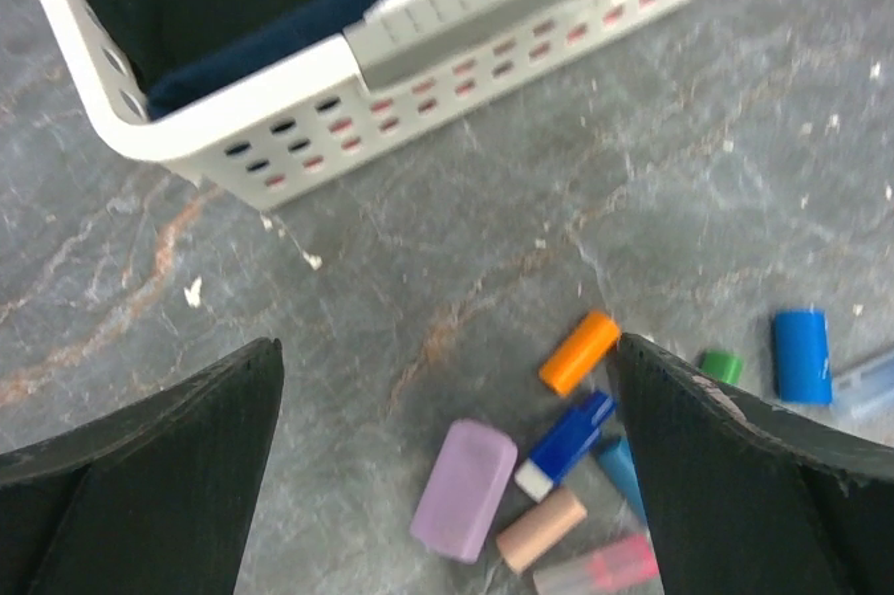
how far away is the translucent pen cap at (617, 567) from the camera in this shot
a) 0.107 meters
b) 0.062 meters
c) 0.316 meters
d) 0.183 meters
-> d
Report the longest visible dimension of the blue cap at (804, 379).
a) 0.030 meters
b) 0.016 meters
-> a
